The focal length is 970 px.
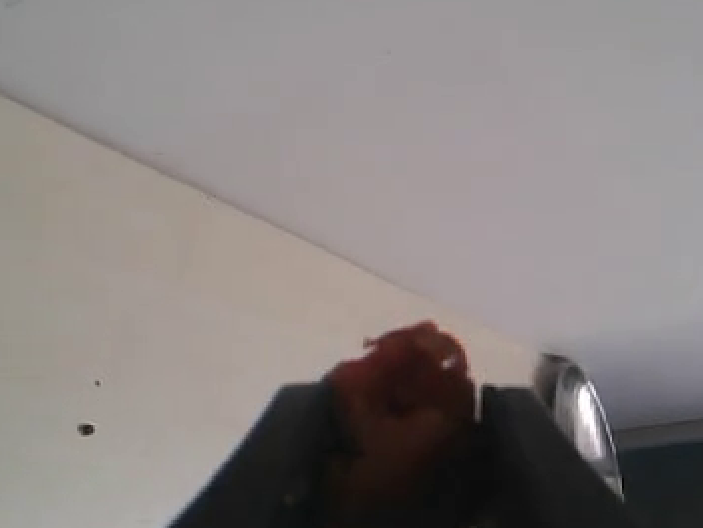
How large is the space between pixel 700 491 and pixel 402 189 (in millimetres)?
1280

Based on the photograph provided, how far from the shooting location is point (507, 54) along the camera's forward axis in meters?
0.35

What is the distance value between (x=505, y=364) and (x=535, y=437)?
0.70 metres

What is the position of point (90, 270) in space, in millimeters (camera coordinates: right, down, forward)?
(-97, 2, 371)

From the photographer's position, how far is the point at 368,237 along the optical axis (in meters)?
0.53

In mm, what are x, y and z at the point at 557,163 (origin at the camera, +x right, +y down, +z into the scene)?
(97, -47, 455)

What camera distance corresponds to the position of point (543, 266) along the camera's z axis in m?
0.62

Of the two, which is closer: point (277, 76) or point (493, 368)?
point (277, 76)

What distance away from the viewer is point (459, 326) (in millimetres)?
714

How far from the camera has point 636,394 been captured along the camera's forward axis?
116.9 centimetres

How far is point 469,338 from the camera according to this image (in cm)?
73.0

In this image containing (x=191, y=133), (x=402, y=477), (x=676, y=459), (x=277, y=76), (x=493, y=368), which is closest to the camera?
(x=402, y=477)

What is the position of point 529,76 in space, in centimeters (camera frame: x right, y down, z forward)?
(6.8, -7.2, 36.7)

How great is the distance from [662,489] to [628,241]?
1.13 m

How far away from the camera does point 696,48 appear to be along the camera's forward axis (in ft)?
1.16

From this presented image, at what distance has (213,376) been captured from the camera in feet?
1.40

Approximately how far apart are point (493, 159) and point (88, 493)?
221 mm

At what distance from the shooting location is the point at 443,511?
0.372 feet

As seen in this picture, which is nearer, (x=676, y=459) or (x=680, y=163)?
(x=680, y=163)

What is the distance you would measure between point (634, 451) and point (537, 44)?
1372 millimetres

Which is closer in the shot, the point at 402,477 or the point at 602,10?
the point at 402,477

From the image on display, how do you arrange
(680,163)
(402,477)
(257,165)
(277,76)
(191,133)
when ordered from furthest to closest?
(680,163) > (257,165) > (191,133) > (277,76) > (402,477)

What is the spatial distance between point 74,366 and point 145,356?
0.04m
